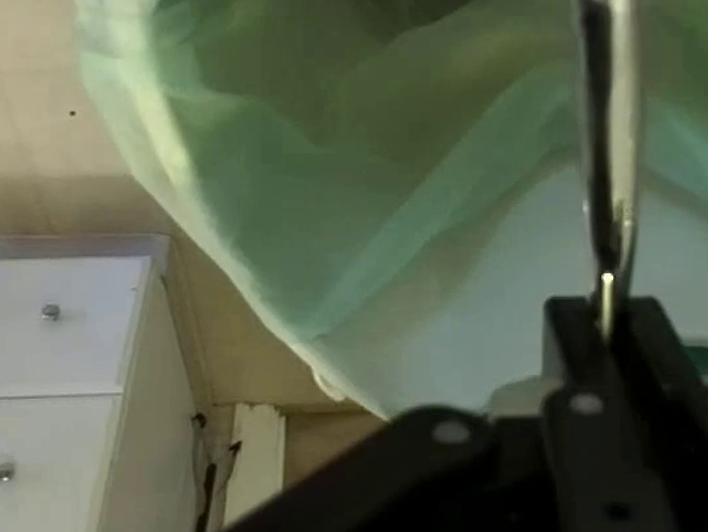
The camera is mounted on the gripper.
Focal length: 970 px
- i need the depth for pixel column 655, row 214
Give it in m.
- Looks like 0.31 m.
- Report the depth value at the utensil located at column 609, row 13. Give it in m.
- Depth: 0.14 m.
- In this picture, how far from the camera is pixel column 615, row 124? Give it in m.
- Around 0.14 m.
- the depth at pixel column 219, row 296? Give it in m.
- I'd say 2.10 m.
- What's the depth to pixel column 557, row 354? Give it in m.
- It's roughly 0.15 m from the lens.
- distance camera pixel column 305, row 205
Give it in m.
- 0.29 m from the camera.
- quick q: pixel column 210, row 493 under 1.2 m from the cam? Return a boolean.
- False
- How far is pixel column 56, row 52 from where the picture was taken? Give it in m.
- The camera is 1.64 m from pixel column 56, row 52.
